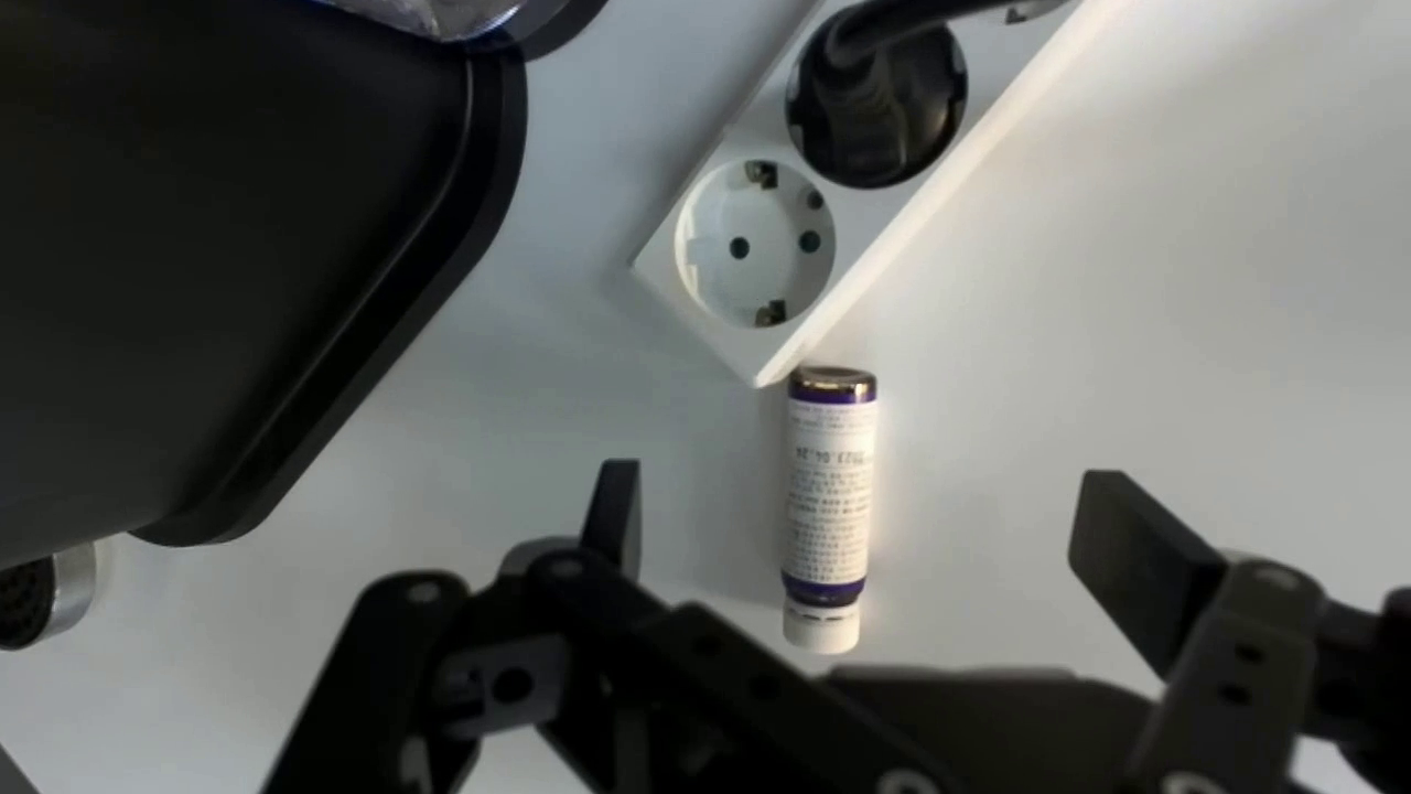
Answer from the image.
Suppose you tipped the photo onto its side so its top edge faced right. Which of the black plug at pixel (875, 104) or the small bottle at pixel (829, 495) would sit nearer the left edge? the small bottle
A graduated filter darkens the photo progressively toward its top edge. Which of the small bottle at pixel (829, 495) or the white power strip at pixel (761, 248) gets darkened more? the white power strip
